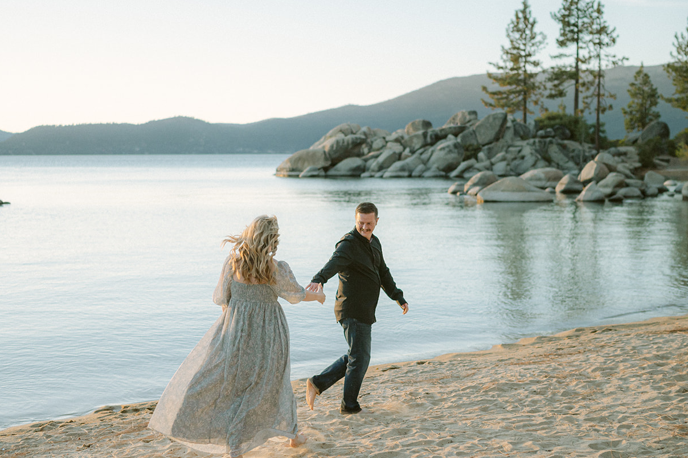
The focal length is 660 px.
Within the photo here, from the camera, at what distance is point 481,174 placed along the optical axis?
147 feet

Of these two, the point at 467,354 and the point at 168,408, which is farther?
the point at 467,354

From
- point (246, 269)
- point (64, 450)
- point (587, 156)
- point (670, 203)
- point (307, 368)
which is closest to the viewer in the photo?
point (246, 269)

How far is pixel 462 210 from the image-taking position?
33548mm

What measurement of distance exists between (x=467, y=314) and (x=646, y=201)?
30240mm

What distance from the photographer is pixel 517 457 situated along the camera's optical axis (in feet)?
15.1

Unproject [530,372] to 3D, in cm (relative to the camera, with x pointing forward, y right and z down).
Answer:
(721, 199, 153)

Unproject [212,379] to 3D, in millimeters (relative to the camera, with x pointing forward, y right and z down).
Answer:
(4383, -879, 1003)

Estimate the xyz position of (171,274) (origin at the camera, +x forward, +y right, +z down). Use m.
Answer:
(15.64, -4.11, 1.09)

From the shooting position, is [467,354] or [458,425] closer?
[458,425]

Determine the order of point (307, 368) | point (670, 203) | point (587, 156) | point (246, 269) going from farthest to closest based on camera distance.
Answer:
1. point (587, 156)
2. point (670, 203)
3. point (307, 368)
4. point (246, 269)

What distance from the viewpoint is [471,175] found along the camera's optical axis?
5964cm

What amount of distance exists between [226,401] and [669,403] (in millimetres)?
3789

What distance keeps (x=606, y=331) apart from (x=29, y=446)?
299 inches

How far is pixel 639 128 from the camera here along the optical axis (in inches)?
2914

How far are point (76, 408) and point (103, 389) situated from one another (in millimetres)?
626

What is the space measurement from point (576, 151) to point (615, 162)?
12085 millimetres

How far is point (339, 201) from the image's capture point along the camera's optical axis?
1551 inches

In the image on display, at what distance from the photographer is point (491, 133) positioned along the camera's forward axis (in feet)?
207

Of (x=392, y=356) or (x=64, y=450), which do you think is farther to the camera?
(x=392, y=356)

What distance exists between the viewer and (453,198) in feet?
137

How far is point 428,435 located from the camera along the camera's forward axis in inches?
204

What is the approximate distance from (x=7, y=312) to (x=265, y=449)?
8.39 metres
